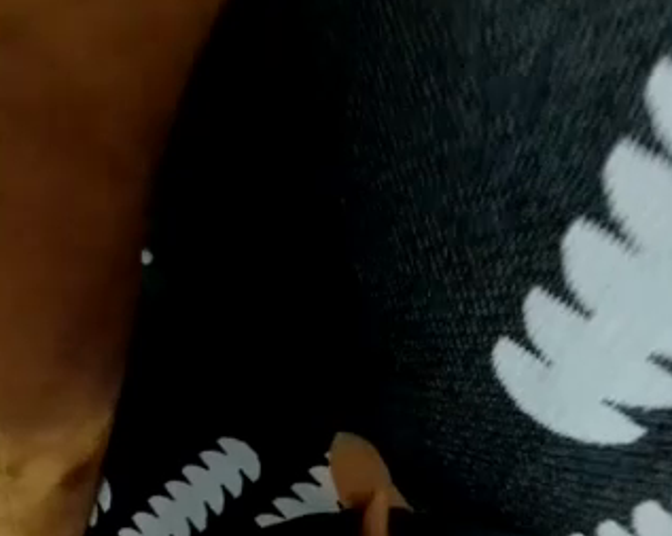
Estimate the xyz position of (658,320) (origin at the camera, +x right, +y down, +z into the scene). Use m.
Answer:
(0.075, 0.007, 0.053)

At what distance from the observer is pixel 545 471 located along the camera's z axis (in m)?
0.080

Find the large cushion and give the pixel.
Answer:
(1, 126)

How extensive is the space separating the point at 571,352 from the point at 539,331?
11mm

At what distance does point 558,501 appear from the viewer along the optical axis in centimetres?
7.8

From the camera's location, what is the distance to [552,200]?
6.8cm

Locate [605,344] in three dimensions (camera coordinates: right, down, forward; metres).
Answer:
(0.069, 0.016, 0.063)

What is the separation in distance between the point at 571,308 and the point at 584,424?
0.038 meters

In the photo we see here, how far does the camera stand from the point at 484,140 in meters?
0.076

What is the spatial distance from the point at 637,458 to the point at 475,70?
0.117 m

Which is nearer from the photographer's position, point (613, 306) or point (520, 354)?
point (613, 306)

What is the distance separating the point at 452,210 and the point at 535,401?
0.209 ft

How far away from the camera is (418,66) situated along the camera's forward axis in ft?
0.268

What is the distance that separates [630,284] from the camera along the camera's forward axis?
0.057m

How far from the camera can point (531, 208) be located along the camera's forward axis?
72 mm

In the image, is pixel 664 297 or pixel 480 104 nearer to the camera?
pixel 664 297

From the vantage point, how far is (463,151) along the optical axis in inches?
3.18
